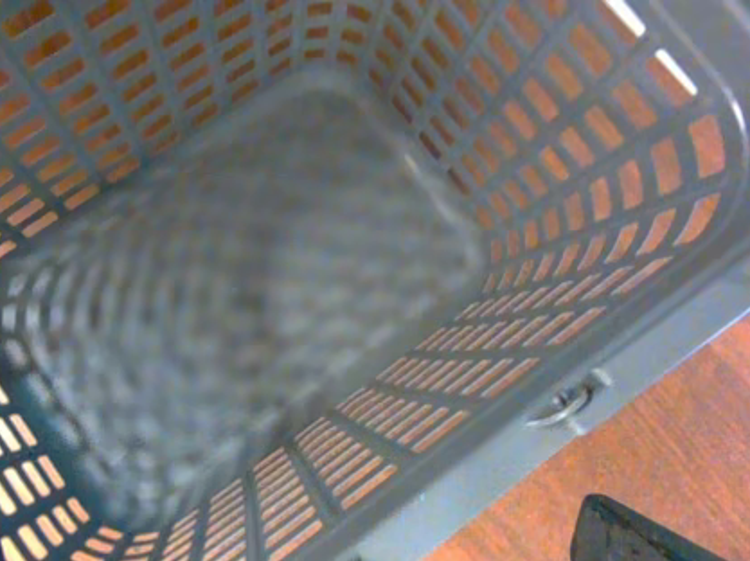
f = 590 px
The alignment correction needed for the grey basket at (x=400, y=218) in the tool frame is 9 cm right and 6 cm down.
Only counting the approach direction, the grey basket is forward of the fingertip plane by 38 cm.
